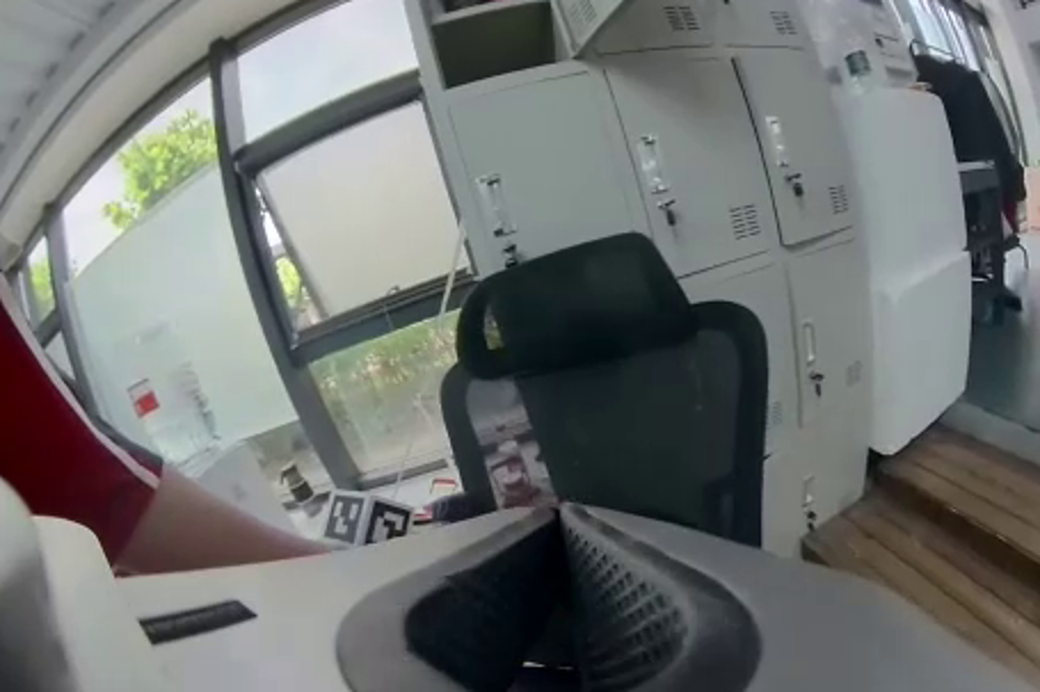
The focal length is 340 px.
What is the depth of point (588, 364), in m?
0.528
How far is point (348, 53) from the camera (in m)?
1.093
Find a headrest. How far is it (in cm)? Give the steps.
Position in the image: (600, 300)
Endpoints: (457, 334), (675, 283)
Apparent size = sqrt((675 - 457)^2 + (334 - 283)^2) = 224 px
Actual size: about 33.1 cm
Depth = focal length * actual size / apparent size = 340 * 33.1 / 224 = 50.2 cm
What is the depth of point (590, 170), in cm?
58.0
